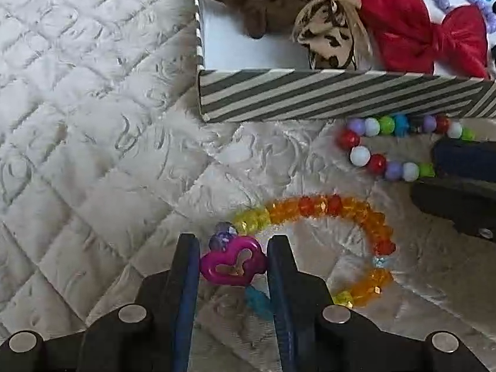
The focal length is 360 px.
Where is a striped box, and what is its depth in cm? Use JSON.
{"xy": [240, 94], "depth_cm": 15.7}
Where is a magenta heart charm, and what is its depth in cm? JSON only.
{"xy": [217, 266], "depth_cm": 12.3}
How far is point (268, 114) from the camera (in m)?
0.17
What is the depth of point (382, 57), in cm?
18.9
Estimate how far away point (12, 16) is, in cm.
23.1
